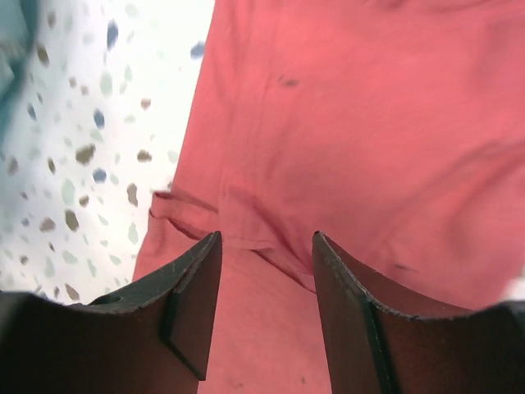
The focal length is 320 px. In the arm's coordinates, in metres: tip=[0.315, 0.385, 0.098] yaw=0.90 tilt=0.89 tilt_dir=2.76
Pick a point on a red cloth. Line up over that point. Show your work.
Red cloth: pixel (362, 122)
Spot straight below the gripper: (305, 223)
Error right in the picture: about 0.037 m
Error up in the picture: about 0.068 m
Picture right, in the arm's axes = (cos(yaw), sin(yaw)) = (cos(0.90), sin(0.90)) = (0.622, 0.783)
Picture up, in the arm's axes = (-sin(yaw), cos(yaw)) = (-0.783, 0.622)
Move = error right * picture right + error up * picture up = 0.037 * (0.622, 0.783) + 0.068 * (-0.783, 0.622) = (-0.030, 0.071) m
Target = tip + move = (0.315, 0.385) + (-0.030, 0.071) = (0.285, 0.456) m
Distance to move = sqrt((-0.030)^2 + 0.071^2) = 0.077 m
Lined up before moving (within 0.02 m)? 0.077 >= 0.02, so no
